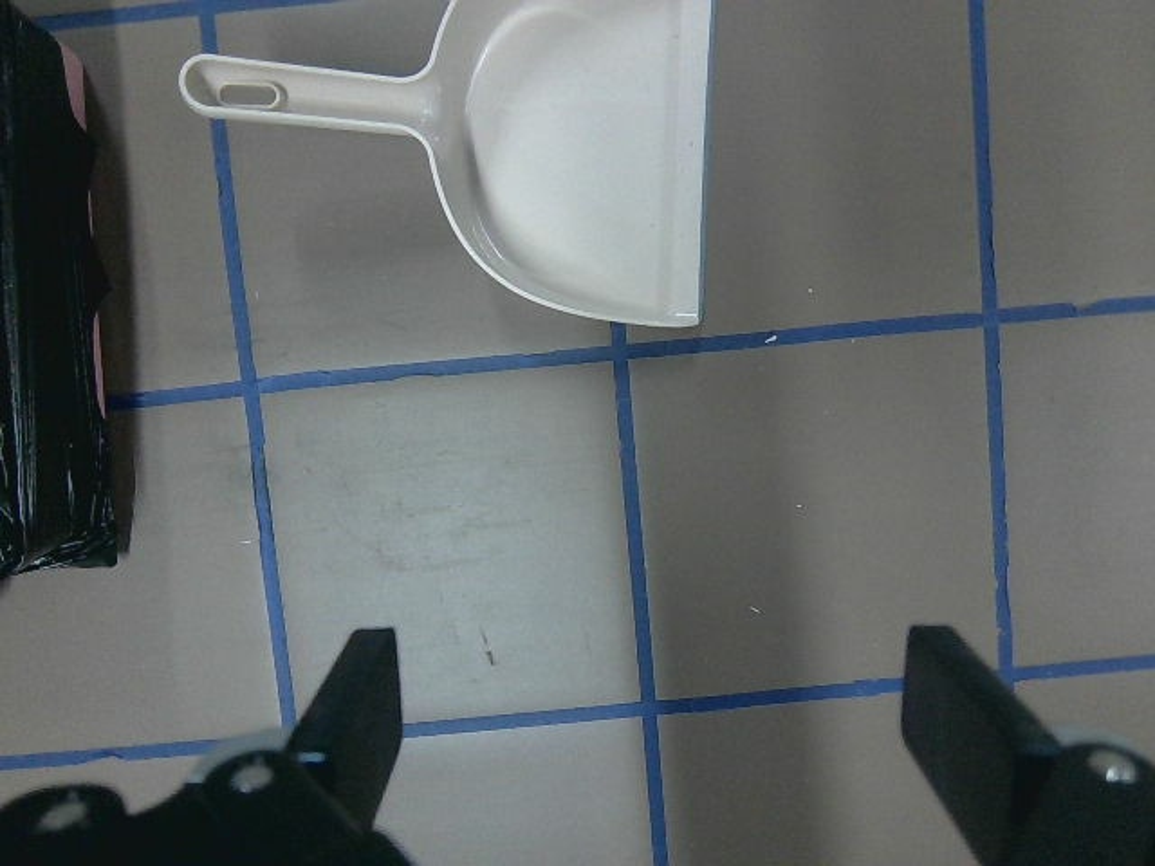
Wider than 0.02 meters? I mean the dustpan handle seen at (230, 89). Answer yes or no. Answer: Yes
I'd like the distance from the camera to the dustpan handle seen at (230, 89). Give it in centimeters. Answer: Depth: 45.0 centimeters.
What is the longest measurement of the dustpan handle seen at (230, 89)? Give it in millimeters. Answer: Roughly 130 millimeters at its longest.
